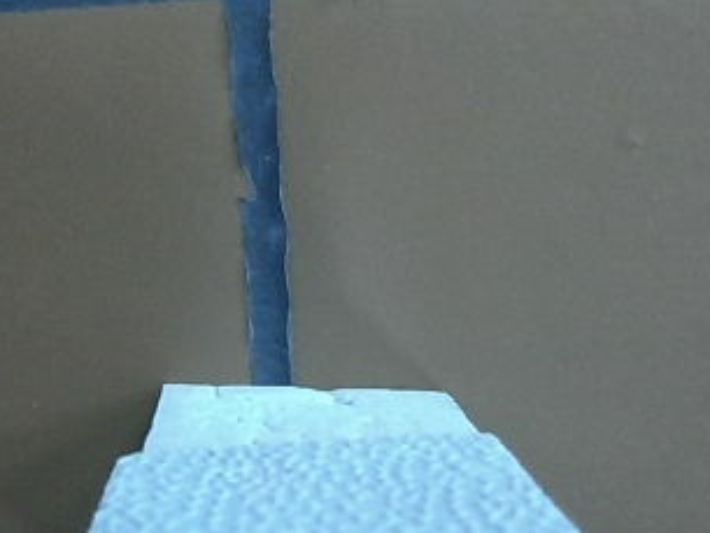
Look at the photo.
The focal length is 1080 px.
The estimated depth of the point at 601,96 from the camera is two hundred thirty-four millimetres.
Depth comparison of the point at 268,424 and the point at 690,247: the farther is the point at 690,247.
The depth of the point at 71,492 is two hundred thirty-one millimetres.
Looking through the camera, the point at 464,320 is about two hundred thirty-six millimetres away.
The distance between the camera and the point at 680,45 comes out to two hundred thirty-four millimetres.
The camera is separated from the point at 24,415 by two hundred twenty-seven millimetres.
